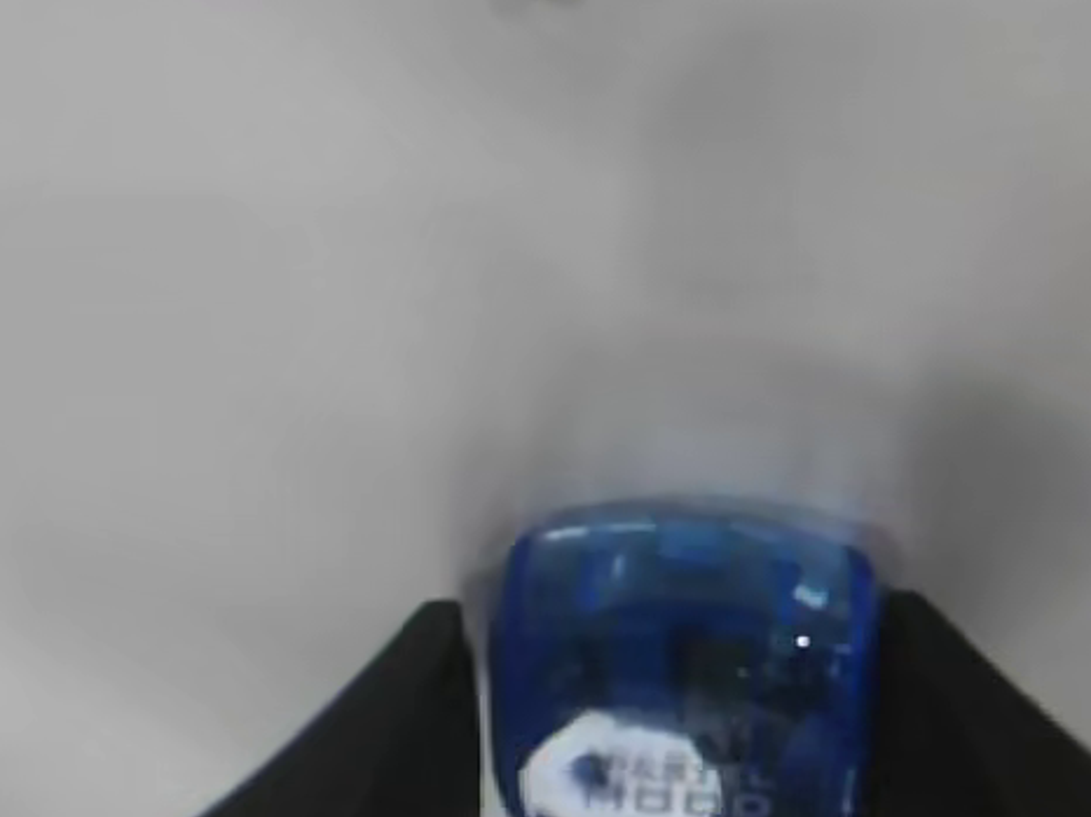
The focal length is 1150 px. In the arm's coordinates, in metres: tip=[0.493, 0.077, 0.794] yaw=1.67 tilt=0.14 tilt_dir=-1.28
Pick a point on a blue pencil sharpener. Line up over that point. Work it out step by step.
Blue pencil sharpener: at (677, 717)
Where the gripper would land: (659, 629)
Error right in the picture ~ 0.003 m
Error up in the picture ~ 0.003 m
Picture right, in the arm's axes = (cos(yaw), sin(yaw)) = (cos(1.67), sin(1.67)) = (-0.099, 0.995)
Picture up, in the arm's axes = (-sin(yaw), cos(yaw)) = (-0.995, -0.099)
Move = error right * picture right + error up * picture up = 0.003 * (-0.099, 0.995) + 0.003 * (-0.995, -0.099) = (-0.003, 0.003) m
New position = tip + move = (0.493, 0.077) + (-0.003, 0.003) = (0.490, 0.080) m
Length of the move = sqrt((-0.003)**2 + 0.003**2) = 0.004 m
Lined up already (within 0.02 m)? 0.004 < 0.02, so yes
